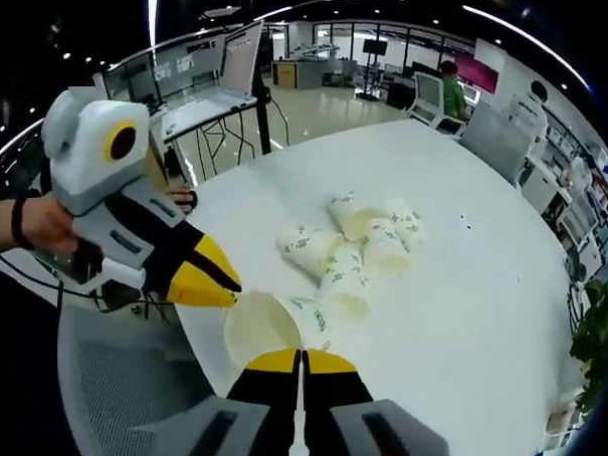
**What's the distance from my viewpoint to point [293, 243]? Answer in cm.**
Roughly 30.5 centimeters from the viewpoint.

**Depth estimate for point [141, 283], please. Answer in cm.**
The camera is 9.7 centimeters from point [141, 283].

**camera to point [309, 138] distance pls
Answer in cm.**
Somewhere near 225.9 centimeters.

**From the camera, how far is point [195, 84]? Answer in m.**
Roughly 4.131 meters from the viewpoint.

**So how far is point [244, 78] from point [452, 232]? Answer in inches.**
roughly 24.9 inches

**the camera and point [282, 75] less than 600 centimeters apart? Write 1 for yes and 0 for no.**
1

